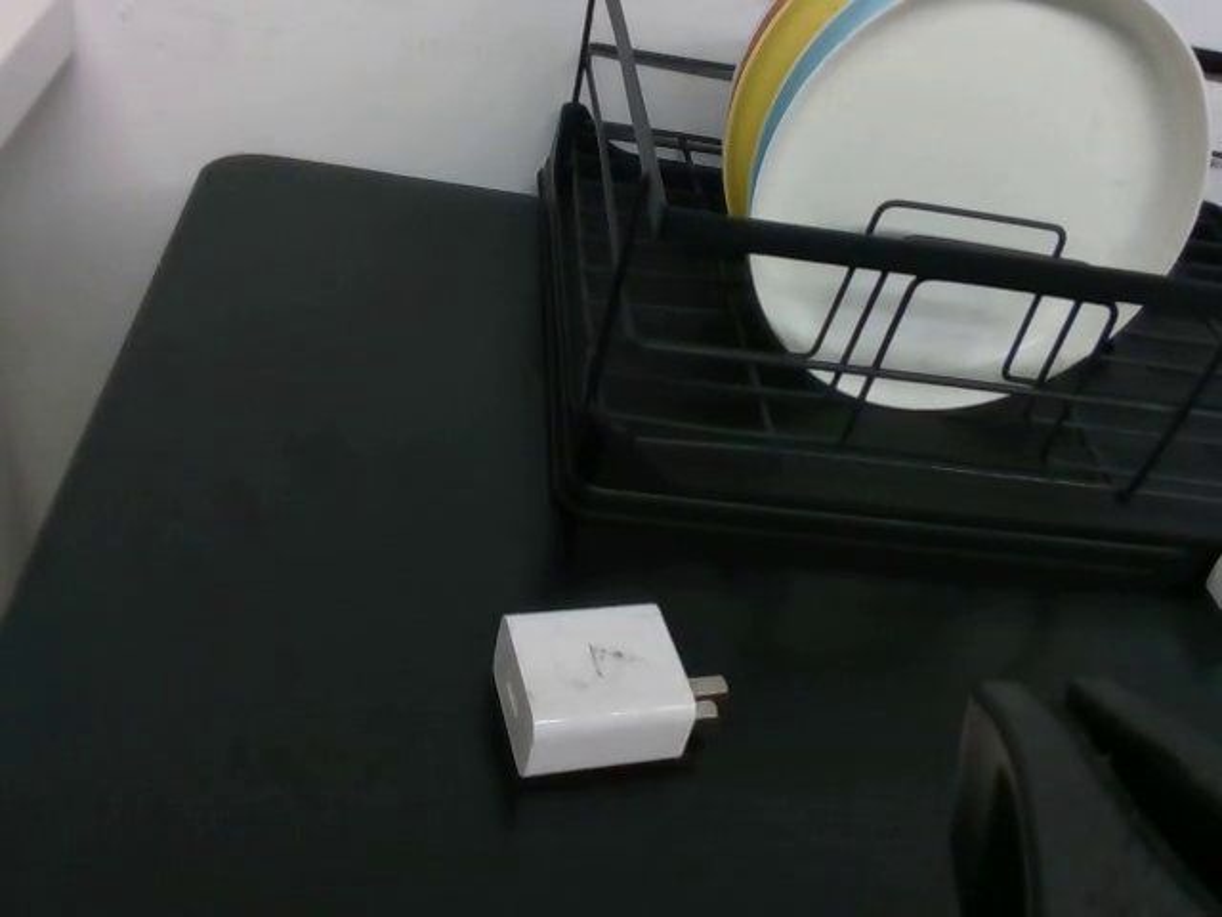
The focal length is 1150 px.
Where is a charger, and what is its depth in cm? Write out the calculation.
Position in the image: (592, 690)
Edges: (602, 607), (619, 767)
Size in the image = √((619 − 602)² + (767 − 607)²) = 161 px
Physical size ≈ 5.1 cm
Distance = focal length × physical size / size in the image = 1150 × 5.1 / 161 = 36.4 cm
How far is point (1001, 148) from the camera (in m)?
0.493
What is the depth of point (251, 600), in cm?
39.4
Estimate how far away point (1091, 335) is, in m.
0.520
